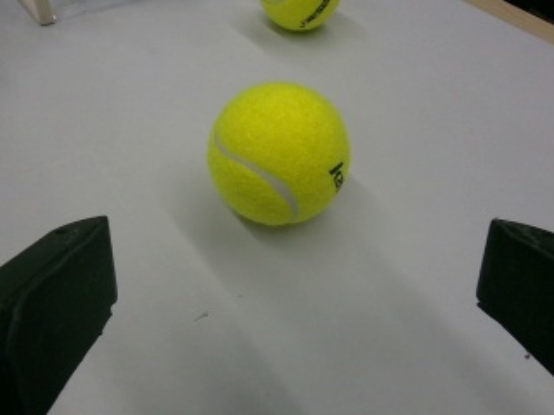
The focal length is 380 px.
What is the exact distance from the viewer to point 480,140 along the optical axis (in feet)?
0.832

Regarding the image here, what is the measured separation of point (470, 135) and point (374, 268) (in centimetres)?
13.2

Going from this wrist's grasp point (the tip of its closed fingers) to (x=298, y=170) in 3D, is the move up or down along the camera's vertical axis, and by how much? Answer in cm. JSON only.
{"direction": "up", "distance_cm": 2.1}

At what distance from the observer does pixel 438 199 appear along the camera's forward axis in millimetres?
219

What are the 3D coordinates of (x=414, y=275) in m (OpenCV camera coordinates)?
(0.068, 0.034, 0.188)

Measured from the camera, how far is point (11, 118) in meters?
0.219

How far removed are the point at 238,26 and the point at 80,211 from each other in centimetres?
20.2

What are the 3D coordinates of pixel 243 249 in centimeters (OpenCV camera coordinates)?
(-1.7, 2.1, 18.6)

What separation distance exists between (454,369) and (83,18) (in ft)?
1.119

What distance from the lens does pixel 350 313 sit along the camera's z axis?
0.173 metres

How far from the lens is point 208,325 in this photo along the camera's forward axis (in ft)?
0.532

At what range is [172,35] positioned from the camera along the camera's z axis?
0.288 meters

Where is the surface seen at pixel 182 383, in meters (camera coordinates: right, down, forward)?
(-0.037, 0.070, 0.148)

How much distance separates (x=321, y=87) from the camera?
26.9 centimetres

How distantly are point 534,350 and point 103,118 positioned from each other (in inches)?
9.23

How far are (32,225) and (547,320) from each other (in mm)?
203

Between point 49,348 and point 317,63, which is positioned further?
point 317,63

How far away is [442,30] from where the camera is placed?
0.337 meters

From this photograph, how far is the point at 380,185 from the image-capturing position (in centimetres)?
22.0

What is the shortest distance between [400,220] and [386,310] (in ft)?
0.176

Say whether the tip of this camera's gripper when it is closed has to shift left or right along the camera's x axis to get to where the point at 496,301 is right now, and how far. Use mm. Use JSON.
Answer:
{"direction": "right", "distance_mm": 44}

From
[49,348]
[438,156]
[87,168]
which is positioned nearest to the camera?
[49,348]

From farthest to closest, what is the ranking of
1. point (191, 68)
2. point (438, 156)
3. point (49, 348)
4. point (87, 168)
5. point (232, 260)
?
point (191, 68) → point (438, 156) → point (87, 168) → point (232, 260) → point (49, 348)

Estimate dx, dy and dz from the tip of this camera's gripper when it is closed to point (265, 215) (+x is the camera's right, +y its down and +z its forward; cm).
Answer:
(-1.0, -0.3, 5.1)

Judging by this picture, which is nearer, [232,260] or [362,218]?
[232,260]

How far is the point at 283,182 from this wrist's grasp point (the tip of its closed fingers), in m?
0.041

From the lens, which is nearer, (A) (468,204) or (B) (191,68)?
(A) (468,204)
